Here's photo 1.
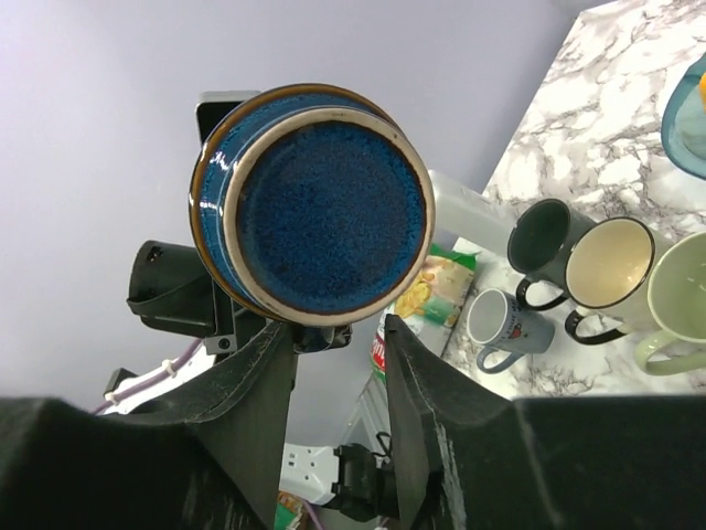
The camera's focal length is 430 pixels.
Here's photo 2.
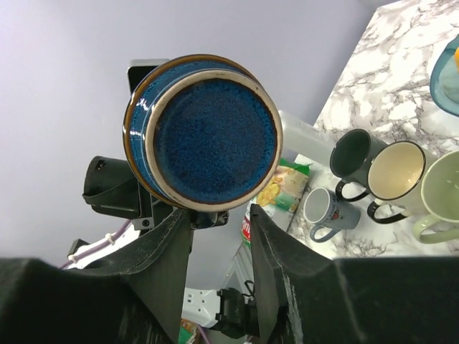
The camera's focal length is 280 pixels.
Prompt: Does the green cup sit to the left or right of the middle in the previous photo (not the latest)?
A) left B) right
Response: B) right

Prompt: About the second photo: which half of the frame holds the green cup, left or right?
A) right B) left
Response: A) right

